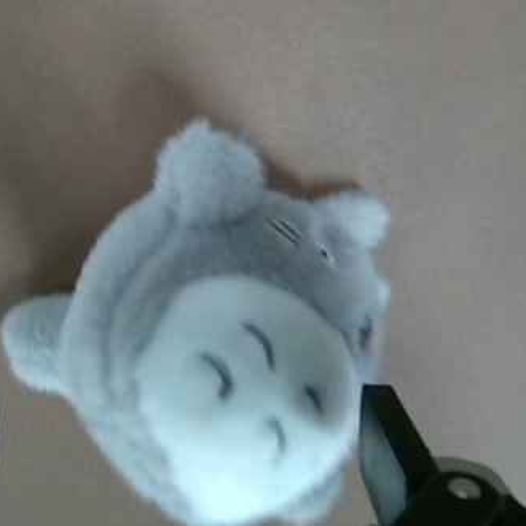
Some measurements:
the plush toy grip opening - 0.106 meters.
